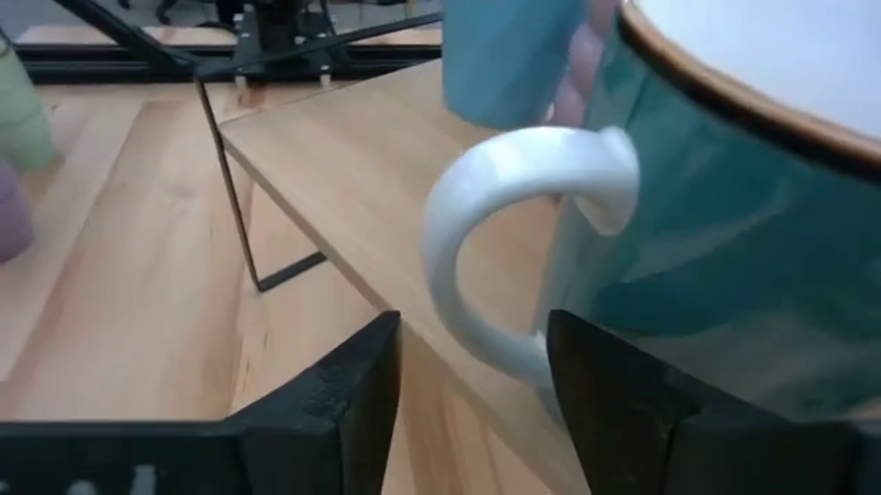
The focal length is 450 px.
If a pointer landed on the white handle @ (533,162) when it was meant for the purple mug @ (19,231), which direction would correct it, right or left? left
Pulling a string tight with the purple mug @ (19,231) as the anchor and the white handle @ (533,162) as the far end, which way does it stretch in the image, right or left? right
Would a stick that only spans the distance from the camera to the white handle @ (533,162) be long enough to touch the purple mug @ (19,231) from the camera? no
